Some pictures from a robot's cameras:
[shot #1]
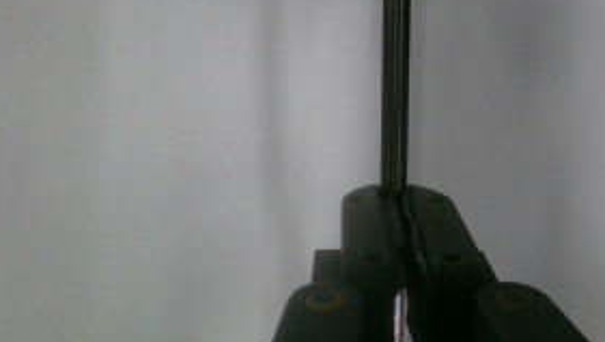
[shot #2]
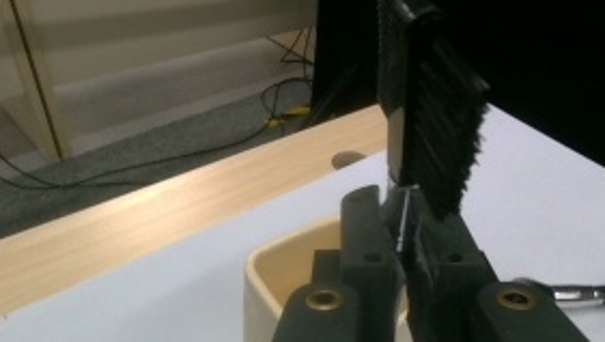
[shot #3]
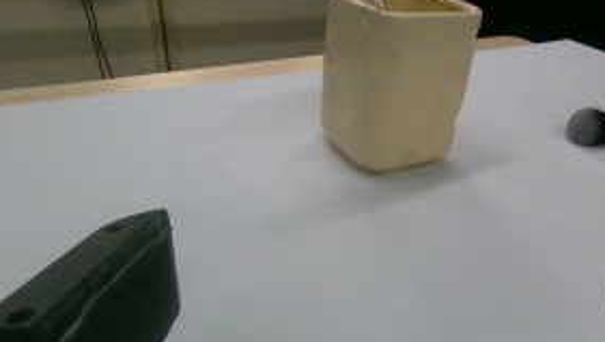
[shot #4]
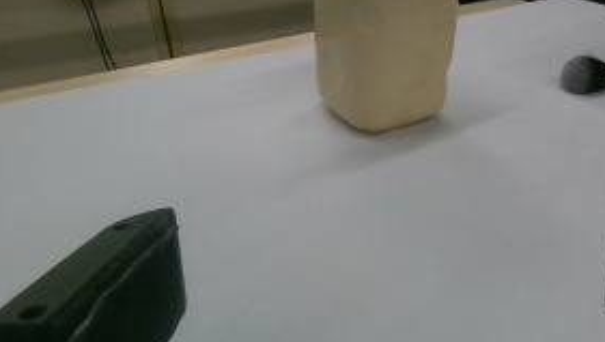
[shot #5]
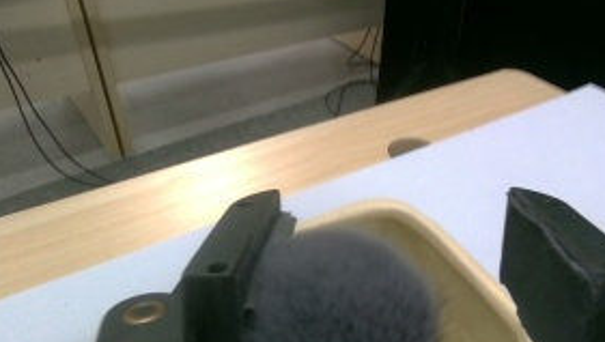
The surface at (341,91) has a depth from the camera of 1.905 meters.
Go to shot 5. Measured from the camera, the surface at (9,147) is 1.300 meters away.
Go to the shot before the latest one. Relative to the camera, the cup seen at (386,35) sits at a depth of 0.291 meters.
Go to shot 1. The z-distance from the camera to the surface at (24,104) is 0.148 meters.
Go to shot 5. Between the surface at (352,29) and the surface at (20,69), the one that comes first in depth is the surface at (20,69).
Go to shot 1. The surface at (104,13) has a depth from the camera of 0.149 meters.
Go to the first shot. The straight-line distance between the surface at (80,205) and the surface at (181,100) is 0.044 meters.
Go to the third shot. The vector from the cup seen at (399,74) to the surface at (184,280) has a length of 0.167 meters.
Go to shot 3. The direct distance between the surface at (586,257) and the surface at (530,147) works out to 0.135 meters.
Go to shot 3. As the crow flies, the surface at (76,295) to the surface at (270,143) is 0.295 meters.
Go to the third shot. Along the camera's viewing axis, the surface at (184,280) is 0.233 meters out.
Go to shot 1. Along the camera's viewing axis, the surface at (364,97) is 0.147 meters out.
